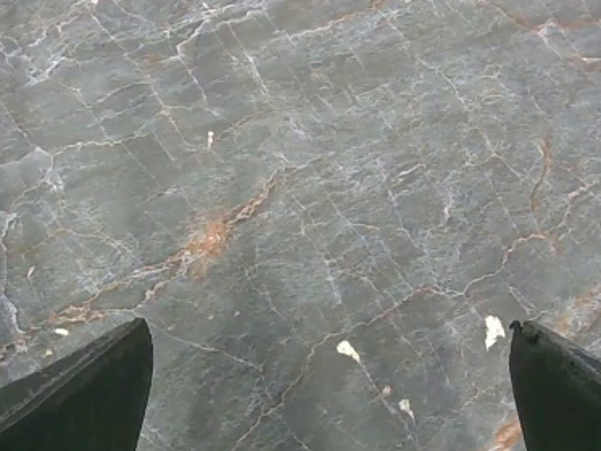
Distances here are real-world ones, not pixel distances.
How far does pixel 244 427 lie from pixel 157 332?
39 mm

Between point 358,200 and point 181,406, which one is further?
point 358,200

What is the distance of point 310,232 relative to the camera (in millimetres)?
207

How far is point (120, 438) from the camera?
4.97 inches

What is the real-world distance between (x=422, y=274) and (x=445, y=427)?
0.161 ft

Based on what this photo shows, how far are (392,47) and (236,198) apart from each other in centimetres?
8.6

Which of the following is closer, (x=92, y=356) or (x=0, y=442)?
(x=0, y=442)

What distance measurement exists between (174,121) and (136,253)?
0.05m

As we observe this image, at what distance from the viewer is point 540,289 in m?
0.20

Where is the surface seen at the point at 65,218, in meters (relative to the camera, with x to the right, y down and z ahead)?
(-0.074, -0.002, 0.204)

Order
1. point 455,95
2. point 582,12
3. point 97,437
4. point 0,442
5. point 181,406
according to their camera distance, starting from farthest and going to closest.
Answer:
point 582,12 → point 455,95 → point 181,406 → point 97,437 → point 0,442

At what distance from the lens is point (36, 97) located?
0.22 meters

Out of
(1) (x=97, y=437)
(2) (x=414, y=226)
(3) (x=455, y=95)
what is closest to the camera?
(1) (x=97, y=437)

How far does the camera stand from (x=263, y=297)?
0.20 metres

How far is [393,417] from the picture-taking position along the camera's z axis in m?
0.18

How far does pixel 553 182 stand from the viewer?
221mm

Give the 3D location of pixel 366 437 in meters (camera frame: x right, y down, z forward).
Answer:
(0.020, 0.063, 0.181)

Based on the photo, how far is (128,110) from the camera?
0.727 ft

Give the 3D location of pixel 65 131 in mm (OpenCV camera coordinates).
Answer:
(-78, -31, 217)

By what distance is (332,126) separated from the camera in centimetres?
22.4

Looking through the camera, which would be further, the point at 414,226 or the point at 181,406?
the point at 414,226

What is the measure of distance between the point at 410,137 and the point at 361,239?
0.144 feet

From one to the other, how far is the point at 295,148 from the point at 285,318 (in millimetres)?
60
